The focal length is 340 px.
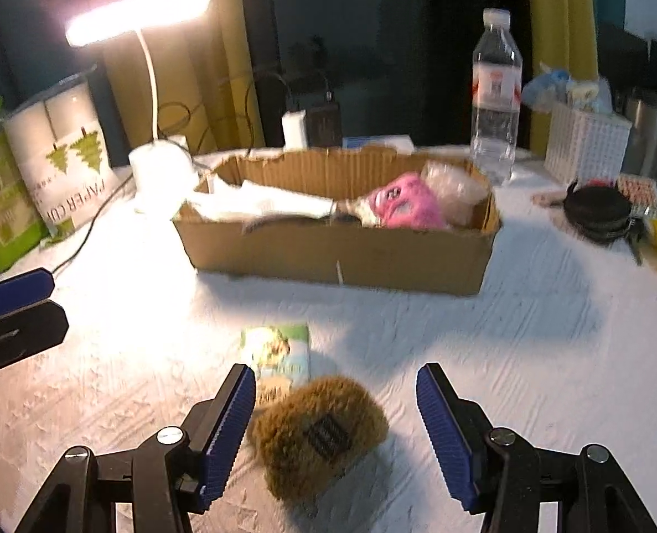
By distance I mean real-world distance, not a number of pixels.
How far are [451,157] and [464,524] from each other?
299mm

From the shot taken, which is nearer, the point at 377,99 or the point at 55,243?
the point at 55,243

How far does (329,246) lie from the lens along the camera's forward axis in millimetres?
244

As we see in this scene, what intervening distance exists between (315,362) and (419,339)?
0.074m

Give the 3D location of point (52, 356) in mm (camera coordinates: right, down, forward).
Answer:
(-260, 81, 234)

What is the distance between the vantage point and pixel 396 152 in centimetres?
31.5

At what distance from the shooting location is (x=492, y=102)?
326 mm

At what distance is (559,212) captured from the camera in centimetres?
33.4

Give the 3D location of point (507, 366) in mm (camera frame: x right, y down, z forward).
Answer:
(121, 66, 200)

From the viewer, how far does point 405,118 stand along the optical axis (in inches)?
35.92

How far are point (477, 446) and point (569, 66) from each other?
106.3cm

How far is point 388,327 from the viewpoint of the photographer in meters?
0.240

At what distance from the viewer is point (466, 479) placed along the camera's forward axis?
0.064 metres

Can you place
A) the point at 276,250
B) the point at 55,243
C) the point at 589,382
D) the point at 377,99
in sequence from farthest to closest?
the point at 377,99
the point at 55,243
the point at 276,250
the point at 589,382

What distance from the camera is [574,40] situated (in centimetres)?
60.2

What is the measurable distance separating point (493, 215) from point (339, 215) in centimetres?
11.3

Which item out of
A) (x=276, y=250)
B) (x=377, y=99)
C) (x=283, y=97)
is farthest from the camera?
(x=377, y=99)

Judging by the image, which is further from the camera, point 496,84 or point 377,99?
point 377,99

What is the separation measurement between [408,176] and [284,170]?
0.145 m

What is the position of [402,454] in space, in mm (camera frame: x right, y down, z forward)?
(41, 104, 166)

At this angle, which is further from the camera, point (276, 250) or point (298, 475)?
point (276, 250)

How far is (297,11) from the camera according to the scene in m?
0.653

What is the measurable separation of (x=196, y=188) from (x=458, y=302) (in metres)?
0.256
